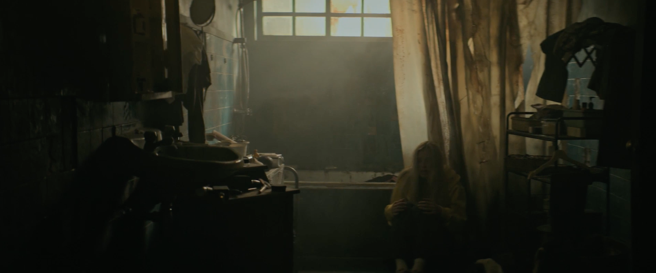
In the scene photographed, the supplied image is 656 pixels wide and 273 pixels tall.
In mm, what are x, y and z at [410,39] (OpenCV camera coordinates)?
(536, -630, 3330)

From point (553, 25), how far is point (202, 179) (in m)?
2.66

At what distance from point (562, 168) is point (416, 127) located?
95 cm

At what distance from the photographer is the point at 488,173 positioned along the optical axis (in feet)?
11.2

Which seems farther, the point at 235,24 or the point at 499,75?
the point at 235,24

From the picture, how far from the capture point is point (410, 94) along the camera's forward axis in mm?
3412

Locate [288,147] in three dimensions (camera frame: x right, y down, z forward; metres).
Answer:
(-0.36, 0.10, 4.68)

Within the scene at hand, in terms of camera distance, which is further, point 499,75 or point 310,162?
point 310,162

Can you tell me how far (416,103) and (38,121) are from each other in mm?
2444

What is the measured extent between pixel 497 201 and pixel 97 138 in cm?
261

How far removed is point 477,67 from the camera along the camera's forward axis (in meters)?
3.32

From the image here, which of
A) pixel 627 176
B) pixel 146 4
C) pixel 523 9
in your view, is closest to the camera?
pixel 146 4

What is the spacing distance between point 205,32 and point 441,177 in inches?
67.5

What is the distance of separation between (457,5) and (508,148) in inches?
38.8

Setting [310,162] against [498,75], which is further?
[310,162]

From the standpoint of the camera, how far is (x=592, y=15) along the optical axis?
321cm

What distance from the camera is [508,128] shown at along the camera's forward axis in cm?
323

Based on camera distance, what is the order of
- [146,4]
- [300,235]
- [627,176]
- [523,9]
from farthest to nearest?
[300,235] > [523,9] > [627,176] > [146,4]

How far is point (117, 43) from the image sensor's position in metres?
1.65

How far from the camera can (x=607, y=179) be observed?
9.13ft

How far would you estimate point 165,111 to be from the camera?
2.44 metres

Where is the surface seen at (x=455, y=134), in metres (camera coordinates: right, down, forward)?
(0.85, -0.02, 3.41)

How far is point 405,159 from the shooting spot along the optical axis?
3508mm
